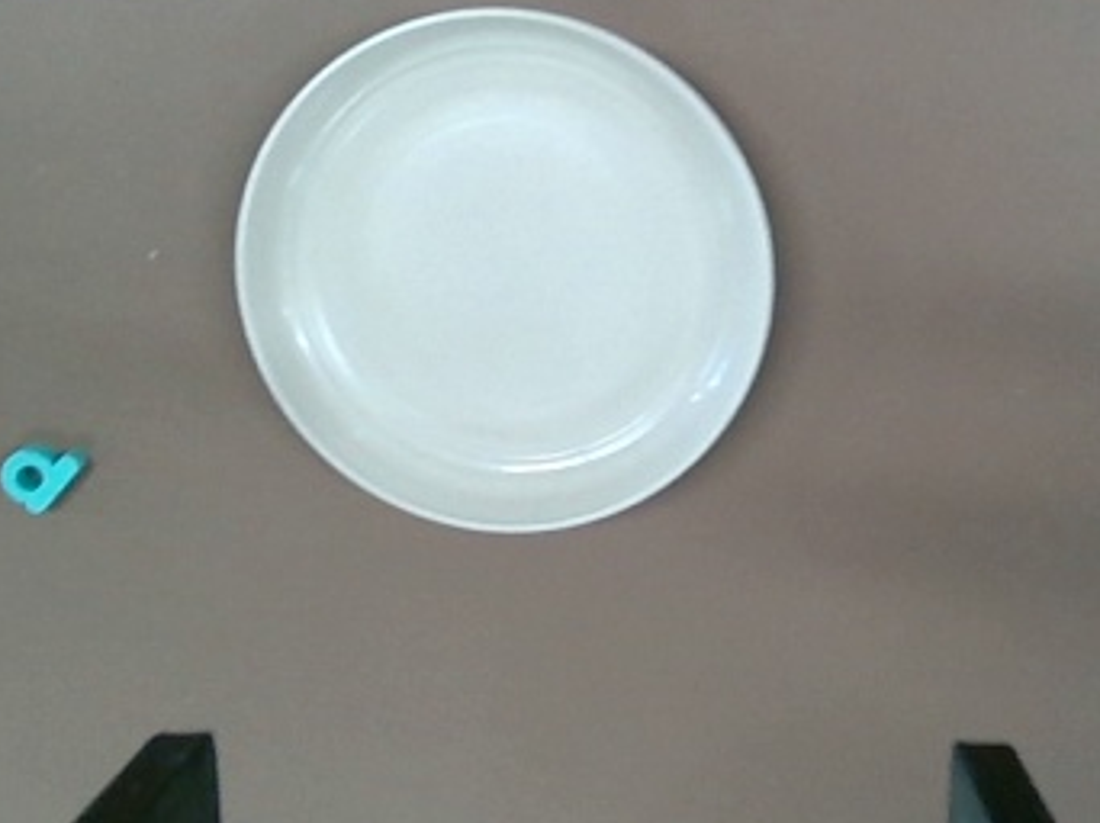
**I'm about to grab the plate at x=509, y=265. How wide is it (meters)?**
Maybe 0.200 meters.

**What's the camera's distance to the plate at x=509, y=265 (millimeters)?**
Estimated at 479 millimeters.

